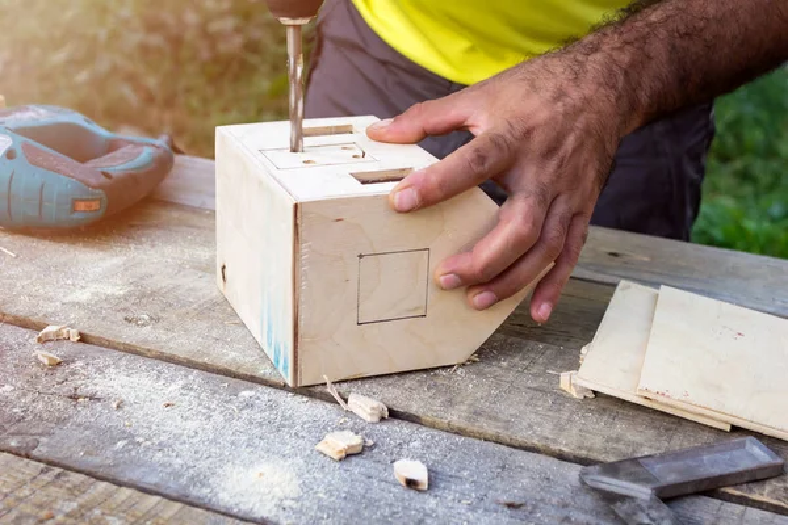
Jaw opening for the small wood scrap at (359, 404) in mm?
12 mm

How wide is the drill bit at (296, 80), so I know how far to open the claw in mm?
9 mm

